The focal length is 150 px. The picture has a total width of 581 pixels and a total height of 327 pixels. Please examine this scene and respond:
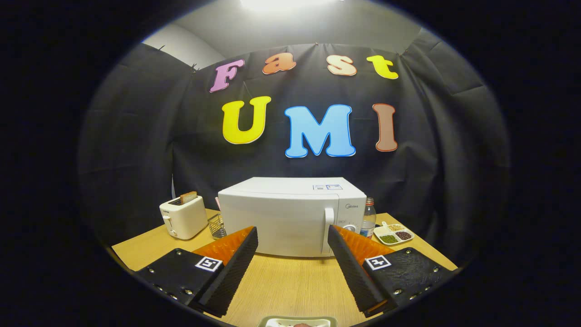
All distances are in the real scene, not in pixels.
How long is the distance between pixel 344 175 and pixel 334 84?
56.8 centimetres

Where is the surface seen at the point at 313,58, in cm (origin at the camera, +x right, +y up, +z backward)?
(12.0, 80.6, -67.7)

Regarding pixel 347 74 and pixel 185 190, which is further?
pixel 185 190

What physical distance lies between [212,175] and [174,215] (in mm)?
447

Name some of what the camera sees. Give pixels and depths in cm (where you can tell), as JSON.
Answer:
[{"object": "cream toaster", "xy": [183, 217], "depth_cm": 41.2}, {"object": "white box-shaped microwave", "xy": [290, 213], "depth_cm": 34.3}, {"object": "pale dish", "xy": [297, 321]}, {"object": "divided snack tray", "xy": [394, 233], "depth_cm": 43.3}]

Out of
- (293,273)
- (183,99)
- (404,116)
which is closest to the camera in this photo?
(293,273)

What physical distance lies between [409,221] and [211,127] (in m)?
1.332

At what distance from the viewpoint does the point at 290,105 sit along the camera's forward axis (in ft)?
2.354

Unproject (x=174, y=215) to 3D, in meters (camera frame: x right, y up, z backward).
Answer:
(-0.430, -0.189, -0.372)

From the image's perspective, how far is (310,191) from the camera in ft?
1.232

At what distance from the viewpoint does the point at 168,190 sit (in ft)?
2.497

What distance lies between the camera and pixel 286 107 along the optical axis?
722mm

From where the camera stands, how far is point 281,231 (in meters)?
0.356

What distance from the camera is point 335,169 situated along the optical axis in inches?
27.33

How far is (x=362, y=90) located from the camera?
0.642 meters

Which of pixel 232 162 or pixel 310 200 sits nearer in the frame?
pixel 310 200

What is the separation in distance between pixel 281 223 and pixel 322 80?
820mm

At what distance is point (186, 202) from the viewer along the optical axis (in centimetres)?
46.2
